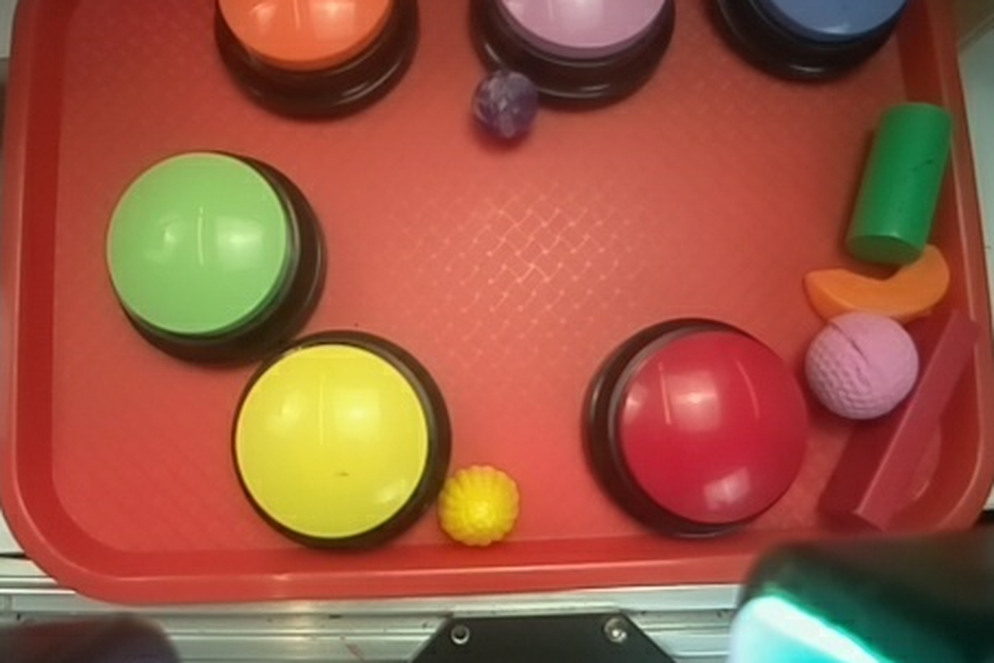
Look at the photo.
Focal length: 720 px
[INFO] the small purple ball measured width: 2.5 cm
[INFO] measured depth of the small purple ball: 27.8 cm
